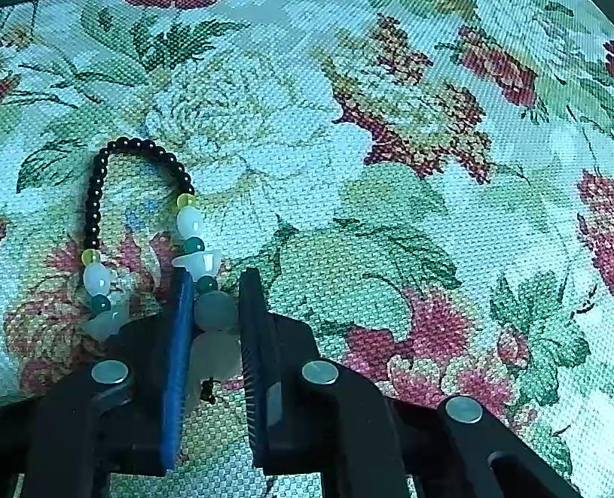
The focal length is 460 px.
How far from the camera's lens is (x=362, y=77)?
18.5cm

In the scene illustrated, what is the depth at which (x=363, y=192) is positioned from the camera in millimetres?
157

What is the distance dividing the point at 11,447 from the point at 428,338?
113 mm

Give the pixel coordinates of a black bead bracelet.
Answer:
(134, 147)

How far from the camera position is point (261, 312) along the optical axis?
0.335 ft

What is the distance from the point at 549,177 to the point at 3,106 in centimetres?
22.7

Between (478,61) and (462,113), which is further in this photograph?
(478,61)

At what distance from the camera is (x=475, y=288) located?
14.7 centimetres

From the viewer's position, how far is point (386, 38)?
0.201 m

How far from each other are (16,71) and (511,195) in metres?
0.210

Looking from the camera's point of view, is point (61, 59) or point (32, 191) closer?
point (32, 191)

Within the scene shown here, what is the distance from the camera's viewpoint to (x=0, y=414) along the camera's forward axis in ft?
0.213

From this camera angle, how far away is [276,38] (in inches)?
7.38

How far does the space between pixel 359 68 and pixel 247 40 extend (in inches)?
1.98

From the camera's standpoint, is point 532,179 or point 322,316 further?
point 532,179

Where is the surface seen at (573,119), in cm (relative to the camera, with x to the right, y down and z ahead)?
(13.9, -5.8, 20.2)

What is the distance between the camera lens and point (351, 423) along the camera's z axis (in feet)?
0.235

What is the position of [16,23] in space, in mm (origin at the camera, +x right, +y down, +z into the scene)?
(-137, -106, 171)
